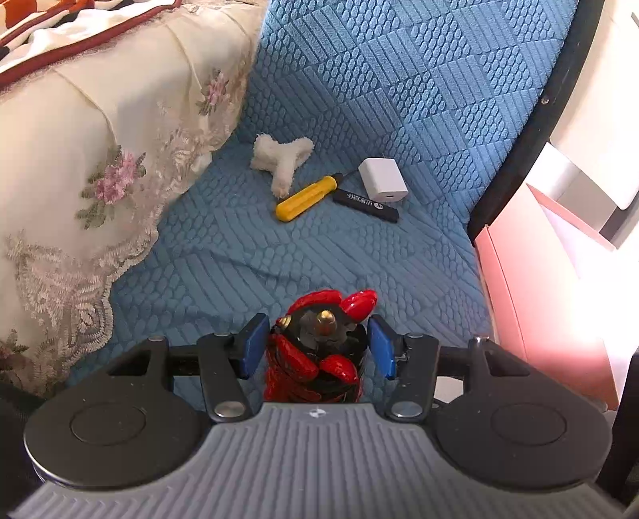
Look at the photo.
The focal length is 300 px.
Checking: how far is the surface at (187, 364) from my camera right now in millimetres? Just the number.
91
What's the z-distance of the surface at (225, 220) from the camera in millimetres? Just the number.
282
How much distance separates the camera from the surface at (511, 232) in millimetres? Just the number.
320
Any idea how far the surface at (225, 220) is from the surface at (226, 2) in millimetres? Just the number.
374
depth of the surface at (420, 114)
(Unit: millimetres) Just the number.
339
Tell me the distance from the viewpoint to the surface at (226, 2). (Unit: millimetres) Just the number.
333
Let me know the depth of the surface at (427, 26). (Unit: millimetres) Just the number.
257
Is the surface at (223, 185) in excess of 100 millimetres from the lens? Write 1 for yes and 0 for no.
1
